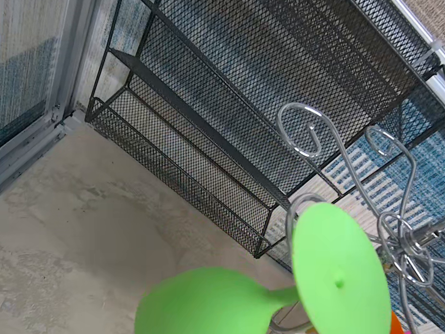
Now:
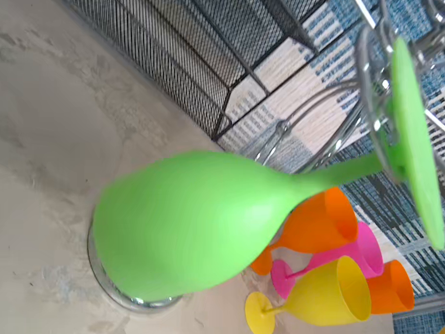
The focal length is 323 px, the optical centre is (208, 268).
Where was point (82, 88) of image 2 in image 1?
[147, 221]
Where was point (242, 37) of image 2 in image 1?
[280, 171]
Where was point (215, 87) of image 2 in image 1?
[256, 209]
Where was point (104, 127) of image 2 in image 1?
[163, 251]
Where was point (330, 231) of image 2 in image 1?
out of view
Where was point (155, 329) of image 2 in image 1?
out of view
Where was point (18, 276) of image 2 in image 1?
out of view
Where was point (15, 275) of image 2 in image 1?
out of view
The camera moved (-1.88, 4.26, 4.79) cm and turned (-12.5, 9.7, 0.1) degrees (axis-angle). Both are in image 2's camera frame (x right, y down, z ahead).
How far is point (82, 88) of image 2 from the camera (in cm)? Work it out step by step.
In image 1: (147, 221)
Lens distortion: small, but non-square pixels can throw off triangulation
Depth ≈ 43.4 cm
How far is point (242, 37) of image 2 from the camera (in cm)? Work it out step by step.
In image 1: (280, 171)
Lens distortion: small, but non-square pixels can throw off triangulation
Depth ≈ 47.2 cm
